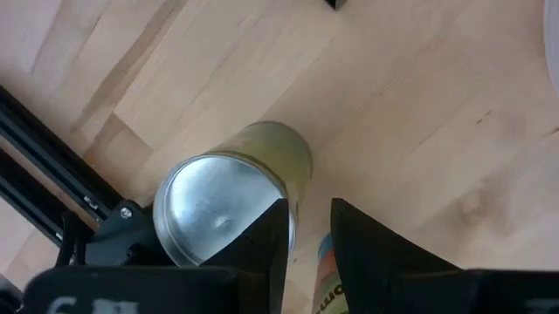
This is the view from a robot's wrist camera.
(1) Compute the norm of the vector from pixel [120, 61] to pixel [39, 26]. Report lengths in centimetres.
Solution: roughly 7.1 cm
(2) how far away is pixel [167, 93] from the camera in this shot
Report lengths in centimetres.
Solution: 22.0 cm from the camera.
(3) I'd like the distance from the camera to pixel [238, 84]. Report lengths in centimetres.
Solution: That's 21.0 cm.
